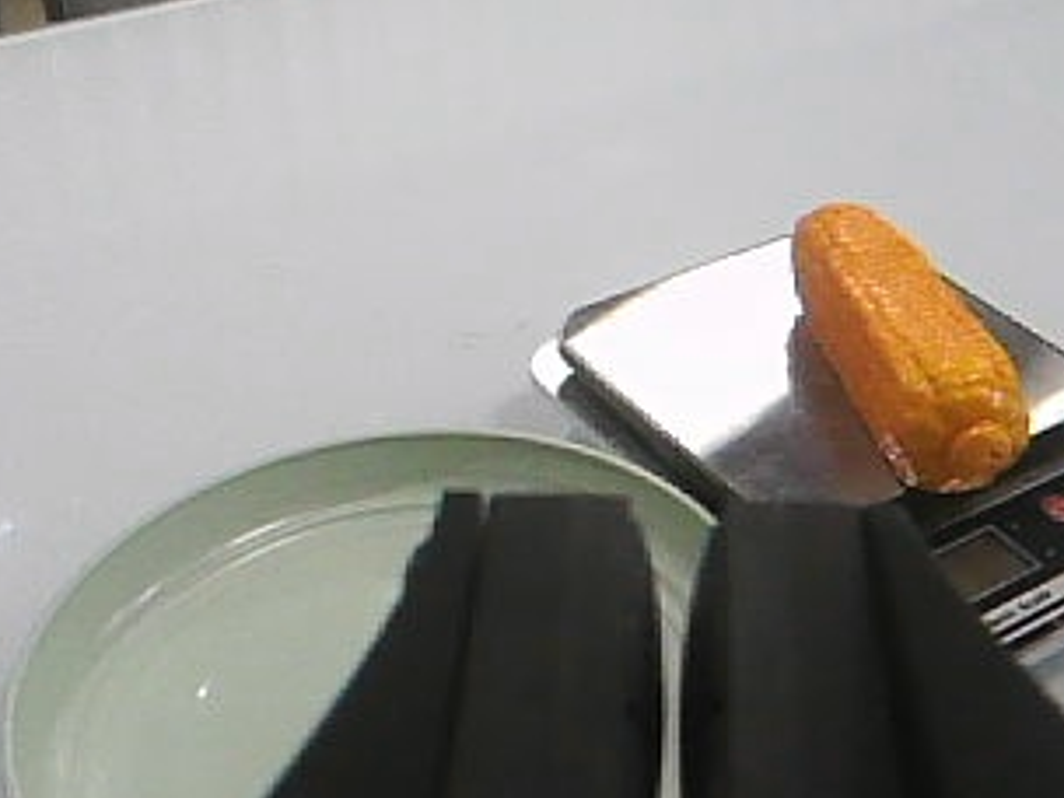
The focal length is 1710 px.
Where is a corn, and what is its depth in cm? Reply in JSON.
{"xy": [932, 386], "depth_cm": 47.9}
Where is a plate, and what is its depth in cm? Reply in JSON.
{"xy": [201, 649], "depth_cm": 47.5}
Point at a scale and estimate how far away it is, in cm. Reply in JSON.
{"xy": [698, 362], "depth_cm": 55.4}
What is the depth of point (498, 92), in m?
0.831
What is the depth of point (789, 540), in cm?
11.0
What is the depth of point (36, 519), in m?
0.541
